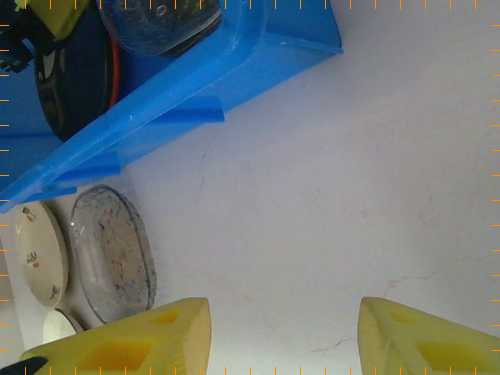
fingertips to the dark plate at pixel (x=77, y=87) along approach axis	296 mm
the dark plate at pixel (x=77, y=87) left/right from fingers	195 mm to the left
